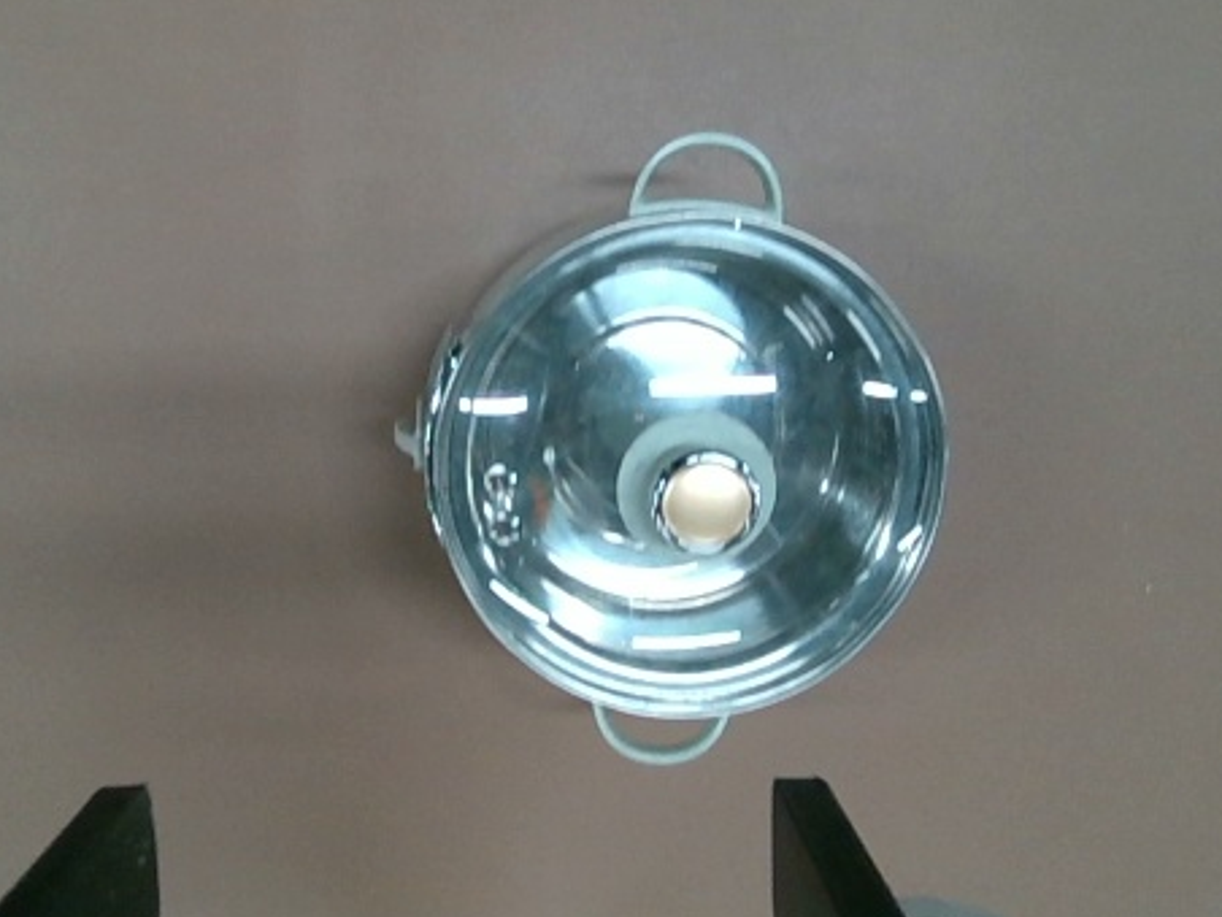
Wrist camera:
the pot near (674, 439) depth estimate	0.452 metres
estimated width of the pot near (674, 439)	0.242 metres
